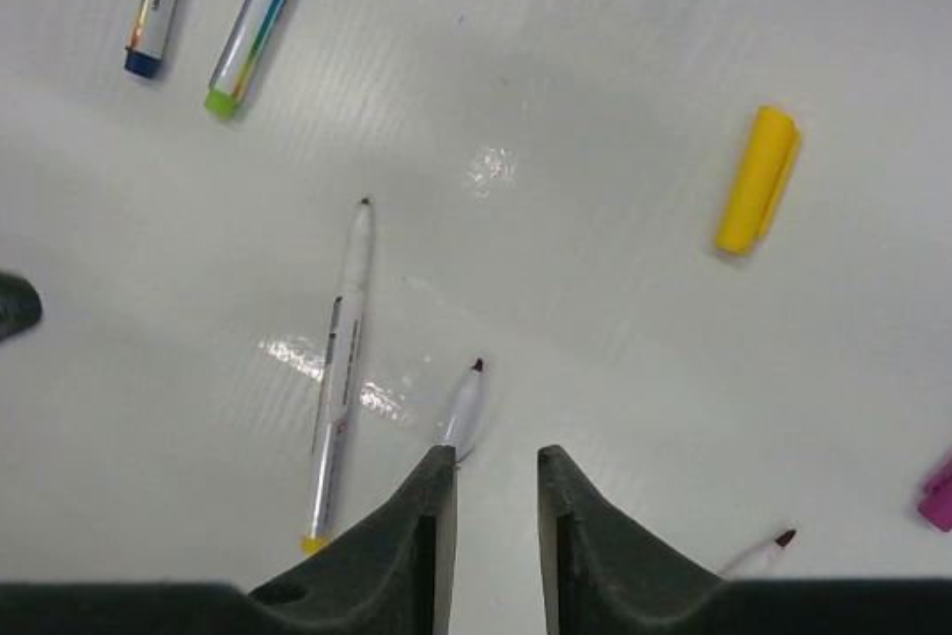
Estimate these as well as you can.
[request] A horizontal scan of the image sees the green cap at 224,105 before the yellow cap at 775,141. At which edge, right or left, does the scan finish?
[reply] right
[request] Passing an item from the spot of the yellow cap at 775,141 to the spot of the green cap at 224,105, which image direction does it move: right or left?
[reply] left
